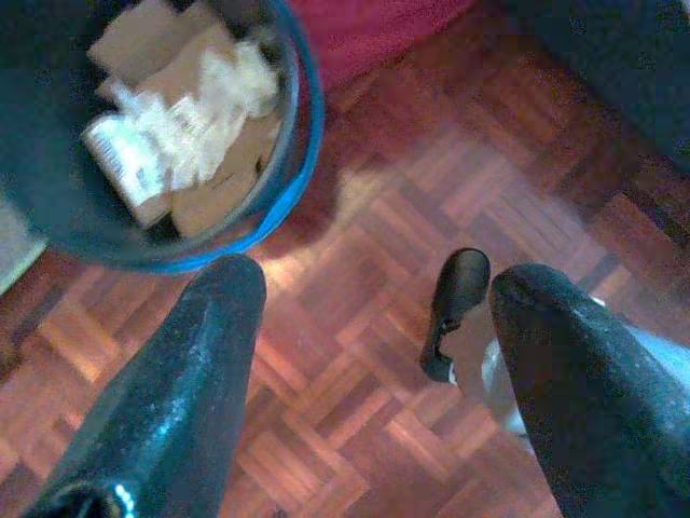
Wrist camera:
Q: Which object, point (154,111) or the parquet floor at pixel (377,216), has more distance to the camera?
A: the parquet floor at pixel (377,216)
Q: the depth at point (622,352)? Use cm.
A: 6.5 centimetres
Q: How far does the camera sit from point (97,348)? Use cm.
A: 66.3 centimetres
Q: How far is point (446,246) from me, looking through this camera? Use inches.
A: 25.0 inches
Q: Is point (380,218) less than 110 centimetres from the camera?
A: yes
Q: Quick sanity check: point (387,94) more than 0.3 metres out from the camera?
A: yes
